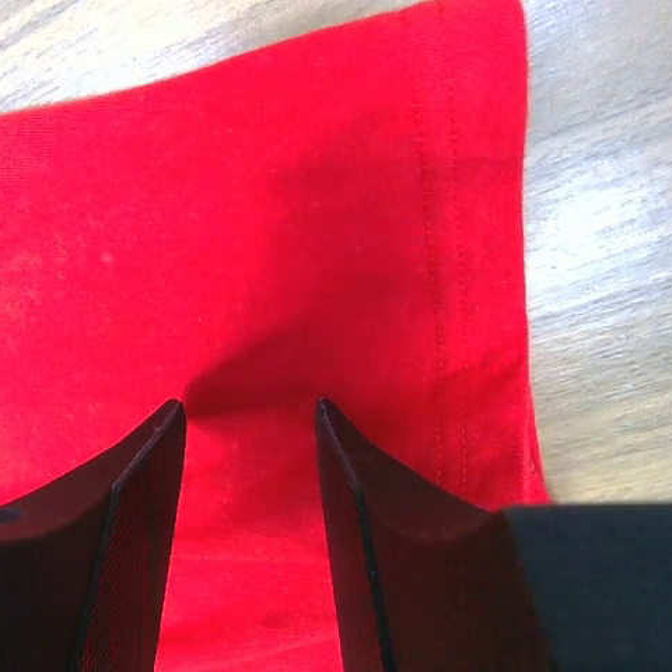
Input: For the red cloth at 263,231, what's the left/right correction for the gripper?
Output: 0.5 cm right
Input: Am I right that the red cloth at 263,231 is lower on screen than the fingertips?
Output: no
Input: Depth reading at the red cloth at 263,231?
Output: 13.1 cm
